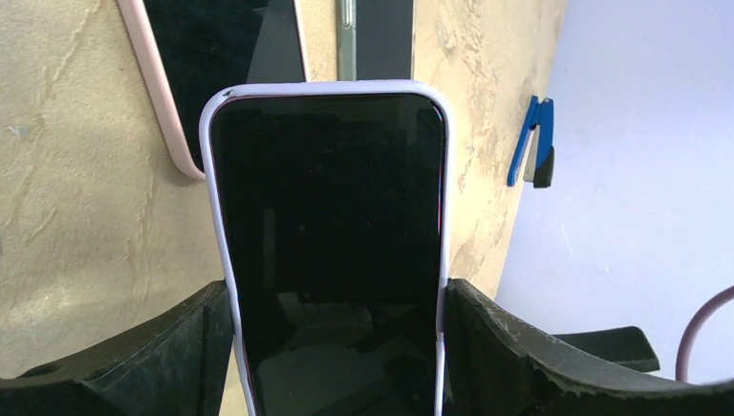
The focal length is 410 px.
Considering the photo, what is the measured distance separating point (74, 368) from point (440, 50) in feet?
1.11

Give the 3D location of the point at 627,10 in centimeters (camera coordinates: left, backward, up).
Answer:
(-46.1, -73.1, 35.0)

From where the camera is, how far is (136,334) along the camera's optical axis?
0.09 metres

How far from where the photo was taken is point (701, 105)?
0.67m

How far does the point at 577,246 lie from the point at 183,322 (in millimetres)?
778

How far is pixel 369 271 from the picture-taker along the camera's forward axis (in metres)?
0.13

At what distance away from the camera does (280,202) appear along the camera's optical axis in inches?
4.84

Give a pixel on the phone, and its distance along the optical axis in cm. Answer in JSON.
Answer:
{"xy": [326, 252], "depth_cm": 12.9}

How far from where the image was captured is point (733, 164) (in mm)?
642

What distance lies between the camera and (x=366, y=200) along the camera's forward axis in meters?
0.12

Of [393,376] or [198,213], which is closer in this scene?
[393,376]

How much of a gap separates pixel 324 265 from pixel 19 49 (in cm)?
10.7

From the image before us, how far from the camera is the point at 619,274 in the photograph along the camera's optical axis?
0.71m

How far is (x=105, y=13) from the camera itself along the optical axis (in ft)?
0.43

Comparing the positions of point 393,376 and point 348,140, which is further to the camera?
point 393,376

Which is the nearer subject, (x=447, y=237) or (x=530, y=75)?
(x=447, y=237)

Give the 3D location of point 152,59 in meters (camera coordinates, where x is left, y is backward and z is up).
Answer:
(0.072, -0.137, 0.050)
